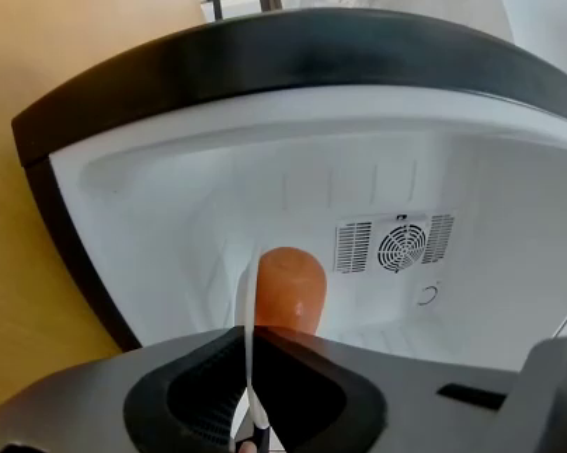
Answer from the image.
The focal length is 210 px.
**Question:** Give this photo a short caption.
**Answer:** Gripper reaching into a white compartment

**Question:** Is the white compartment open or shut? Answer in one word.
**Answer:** Open

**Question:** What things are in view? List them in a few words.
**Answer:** White compartment, round vent, orange rounded object, gripper

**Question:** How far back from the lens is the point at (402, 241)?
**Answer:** 32.2 centimeters

